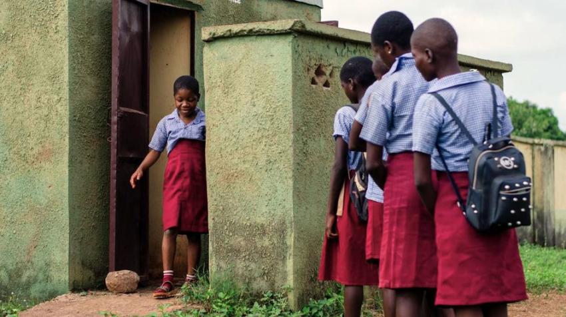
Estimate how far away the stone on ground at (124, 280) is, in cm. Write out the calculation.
Edge pixels: (105, 281), (139, 281)
Actual size ≈ 25.3 cm
Apparent size = 139 - 105 = 34 px
Focal length ≈ 890 px
Distance from the camera = focal length × actual size / apparent size = 890 × 25.3 / 34 = 662.3 cm
